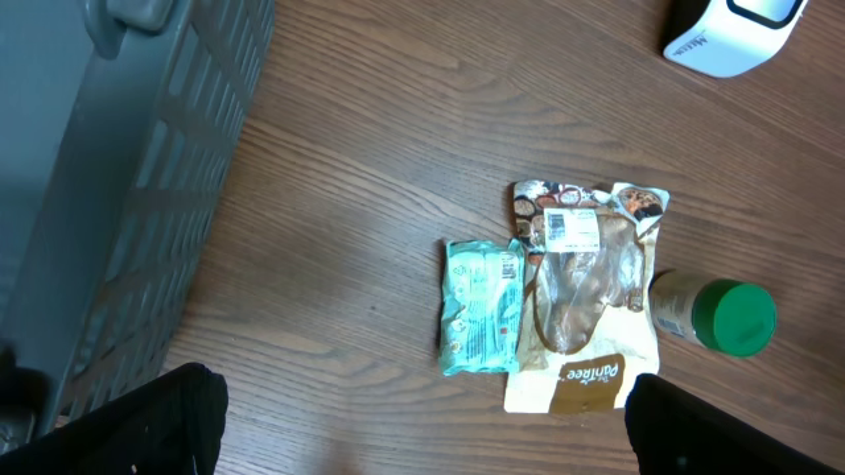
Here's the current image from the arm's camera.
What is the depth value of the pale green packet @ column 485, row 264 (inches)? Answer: 15.0 inches.
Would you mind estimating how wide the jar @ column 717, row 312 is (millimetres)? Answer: 61 millimetres.
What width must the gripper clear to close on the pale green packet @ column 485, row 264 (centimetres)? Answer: 6.9 centimetres.
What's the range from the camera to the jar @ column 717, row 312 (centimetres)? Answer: 36.3 centimetres.
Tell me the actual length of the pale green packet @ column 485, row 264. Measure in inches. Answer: 4.5 inches.
